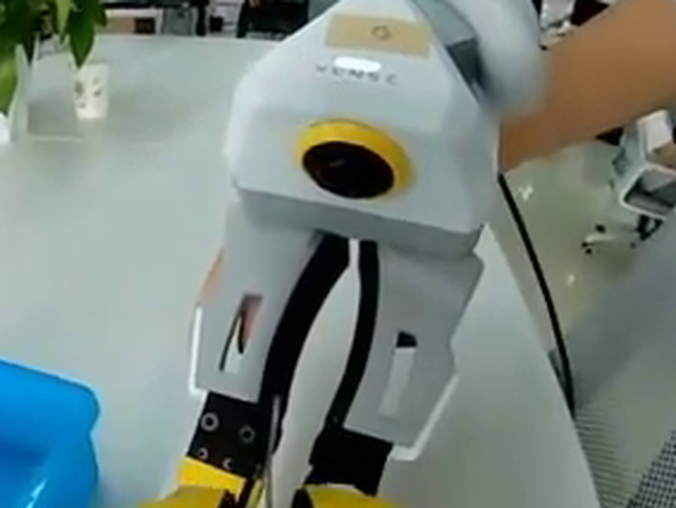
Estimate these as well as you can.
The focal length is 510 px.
* **real distance the spot at 650,222 to the spot at 8,301:** 257 centimetres
* **camera depth of the spot at 338,163:** 12 centimetres
* **nearest to cam (the spot at 8,301|the spot at 650,222):** The spot at 8,301
* **the spot at 41,180 distance from the spot at 271,423:** 44 centimetres
* **camera range to the spot at 340,299:** 35 centimetres
